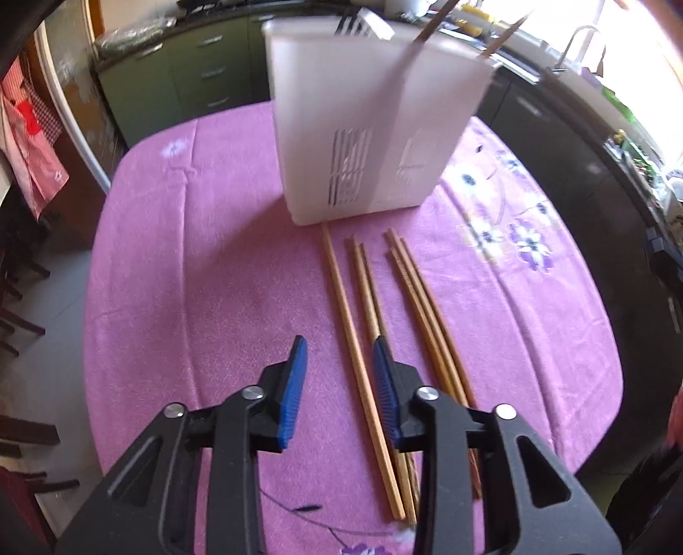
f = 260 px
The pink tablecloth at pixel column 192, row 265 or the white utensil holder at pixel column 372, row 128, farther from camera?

the pink tablecloth

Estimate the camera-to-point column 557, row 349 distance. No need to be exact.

19 cm

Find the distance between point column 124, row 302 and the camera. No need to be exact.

18 cm

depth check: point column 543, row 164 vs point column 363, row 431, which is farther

point column 543, row 164

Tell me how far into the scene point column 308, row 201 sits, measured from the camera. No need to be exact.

19 cm

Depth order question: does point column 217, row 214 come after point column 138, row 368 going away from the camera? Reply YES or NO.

YES

